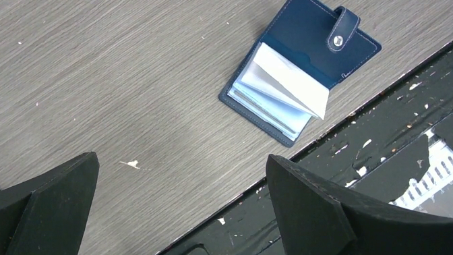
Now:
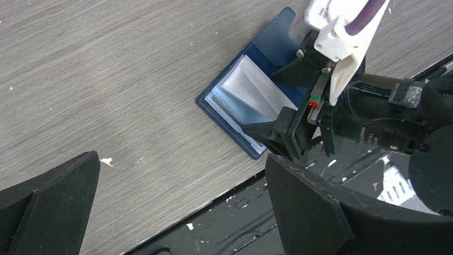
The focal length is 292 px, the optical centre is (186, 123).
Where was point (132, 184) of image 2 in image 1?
[160, 184]
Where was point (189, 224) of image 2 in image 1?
[221, 219]
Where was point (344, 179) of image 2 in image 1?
[382, 159]
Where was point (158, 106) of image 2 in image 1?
[177, 104]
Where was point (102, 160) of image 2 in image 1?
[127, 163]
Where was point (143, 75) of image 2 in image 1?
[158, 76]
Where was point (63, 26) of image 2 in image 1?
[77, 39]
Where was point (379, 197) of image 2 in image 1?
[425, 175]
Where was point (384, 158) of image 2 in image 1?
[427, 132]
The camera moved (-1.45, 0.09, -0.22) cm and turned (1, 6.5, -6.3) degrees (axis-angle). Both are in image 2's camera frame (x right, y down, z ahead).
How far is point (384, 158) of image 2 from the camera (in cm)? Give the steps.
In image 1: (427, 132)
Lens distortion: small
With the camera's turn undone = (427, 132) rotated by (-1, -6.5, 6.3) degrees = (374, 159)
Disparity in x = 374 - 384 = -10 px
Pixels from centre = 374 - 186 = 188 px
Depth = (focal length * move right - pixels from centre * move ahead) / disparity = (292 * (-1.45) - 188 * (-0.22)) / (-10) = (-423.4 - (-41.36)) / (-10) = -382.04 / (-10) = 38.2 cm
